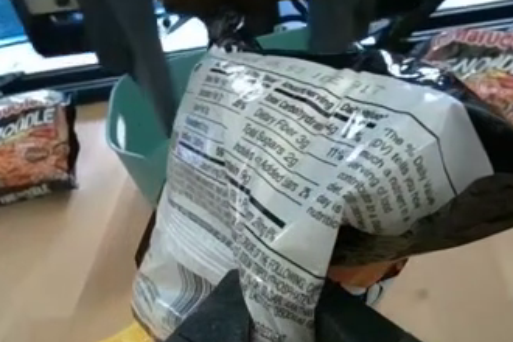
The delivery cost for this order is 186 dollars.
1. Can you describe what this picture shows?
A dark gripper is at a shiny packet with a nutrition label, with a green container behind it and more noodle packets on a light wooden surface.
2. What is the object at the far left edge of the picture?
It is a packet of noodles.
3. Tell me the horizontal and vertical moves to align the end effector with the black Fire Noodle packet @ [313, 162]. Answer in a sentence.
Move the gripper 0.3in to the right and 1.0in up.
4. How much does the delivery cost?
The delivery costs 186 dollars.
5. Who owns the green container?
Can't tell from the photo.
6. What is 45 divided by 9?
It is 5.
